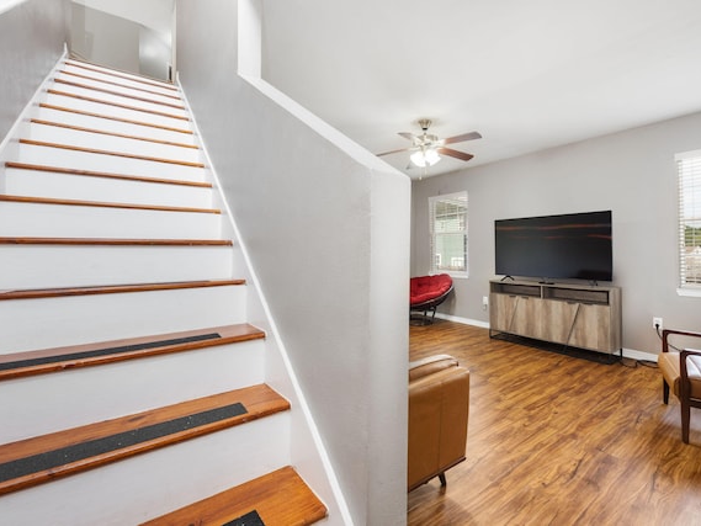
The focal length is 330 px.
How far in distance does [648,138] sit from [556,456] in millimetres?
3723

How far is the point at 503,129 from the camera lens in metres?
3.92

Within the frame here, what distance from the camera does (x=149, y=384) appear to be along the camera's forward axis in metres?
1.12

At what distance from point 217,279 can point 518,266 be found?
4320mm

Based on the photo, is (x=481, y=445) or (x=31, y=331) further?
(x=481, y=445)

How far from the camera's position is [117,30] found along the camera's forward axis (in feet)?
16.1

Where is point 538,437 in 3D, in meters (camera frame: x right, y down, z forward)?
(1.26, 1.17, 2.21)

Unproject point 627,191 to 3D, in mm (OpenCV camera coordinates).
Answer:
(3247, -837, 3874)

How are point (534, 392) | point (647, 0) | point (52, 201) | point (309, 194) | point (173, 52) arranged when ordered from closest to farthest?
point (309, 194), point (52, 201), point (647, 0), point (534, 392), point (173, 52)

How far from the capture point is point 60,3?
290 cm

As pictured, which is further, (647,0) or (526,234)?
(526,234)

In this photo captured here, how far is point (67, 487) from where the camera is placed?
0.81 m

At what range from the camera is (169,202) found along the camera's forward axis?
1914 millimetres

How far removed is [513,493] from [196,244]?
6.68 ft

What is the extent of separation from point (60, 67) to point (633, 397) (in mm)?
5608

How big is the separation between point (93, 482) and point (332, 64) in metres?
2.86

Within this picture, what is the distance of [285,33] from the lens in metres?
2.33

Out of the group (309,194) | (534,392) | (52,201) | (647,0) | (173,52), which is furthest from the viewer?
(173,52)

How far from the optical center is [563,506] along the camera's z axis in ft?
5.26

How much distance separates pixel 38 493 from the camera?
2.56 ft

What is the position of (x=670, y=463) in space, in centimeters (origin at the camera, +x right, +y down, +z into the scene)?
(188, 118, 194)

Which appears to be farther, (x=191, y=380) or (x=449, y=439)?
(x=449, y=439)

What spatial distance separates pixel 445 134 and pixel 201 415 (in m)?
4.07
